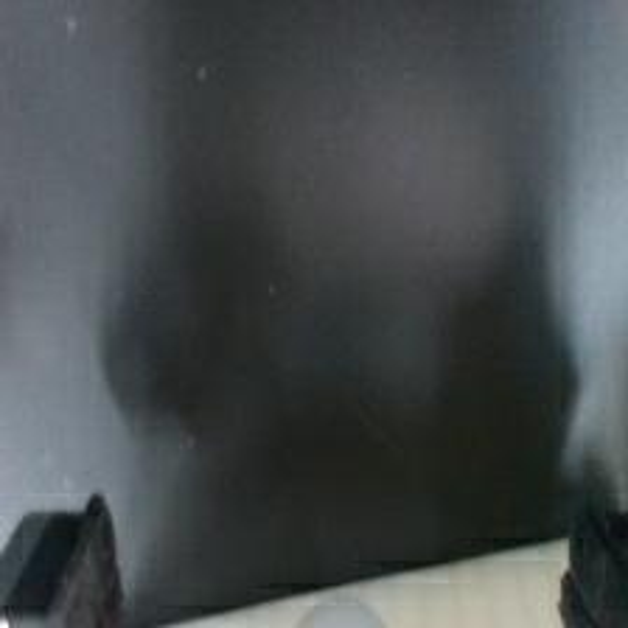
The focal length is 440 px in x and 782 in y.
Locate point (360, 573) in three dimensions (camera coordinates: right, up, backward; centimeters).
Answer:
(1.0, -3.4, -10.2)

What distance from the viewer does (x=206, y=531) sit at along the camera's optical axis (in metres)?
0.097

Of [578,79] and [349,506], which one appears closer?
[578,79]

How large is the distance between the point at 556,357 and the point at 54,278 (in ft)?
0.293

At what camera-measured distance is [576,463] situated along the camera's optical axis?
0.090 meters

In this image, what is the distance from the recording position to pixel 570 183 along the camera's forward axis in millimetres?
71

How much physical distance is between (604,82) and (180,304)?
70 mm

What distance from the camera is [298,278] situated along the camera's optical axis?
0.250ft

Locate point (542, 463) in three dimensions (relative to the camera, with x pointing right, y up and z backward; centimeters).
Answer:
(4.5, -1.8, -9.0)

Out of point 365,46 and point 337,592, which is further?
point 337,592

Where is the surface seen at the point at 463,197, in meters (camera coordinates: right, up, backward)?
(0.023, 0.010, -0.071)

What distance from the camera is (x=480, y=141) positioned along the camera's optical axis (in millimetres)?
68

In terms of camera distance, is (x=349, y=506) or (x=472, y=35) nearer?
(x=472, y=35)

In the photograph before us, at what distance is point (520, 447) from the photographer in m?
0.089

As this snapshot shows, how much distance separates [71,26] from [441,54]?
5.3cm

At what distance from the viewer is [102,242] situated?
0.242ft

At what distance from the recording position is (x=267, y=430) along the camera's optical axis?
87 mm

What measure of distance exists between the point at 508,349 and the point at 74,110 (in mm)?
76

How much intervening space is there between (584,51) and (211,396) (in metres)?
0.069

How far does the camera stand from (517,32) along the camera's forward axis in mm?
63
